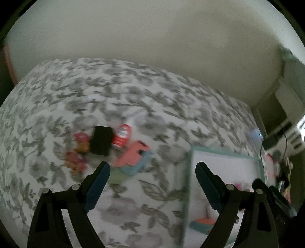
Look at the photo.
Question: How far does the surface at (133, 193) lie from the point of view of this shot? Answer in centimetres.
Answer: 19 cm

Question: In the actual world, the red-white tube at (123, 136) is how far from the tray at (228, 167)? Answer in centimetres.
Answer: 27 cm

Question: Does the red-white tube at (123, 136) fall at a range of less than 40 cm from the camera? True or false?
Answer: true

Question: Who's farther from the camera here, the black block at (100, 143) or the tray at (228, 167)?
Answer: the tray

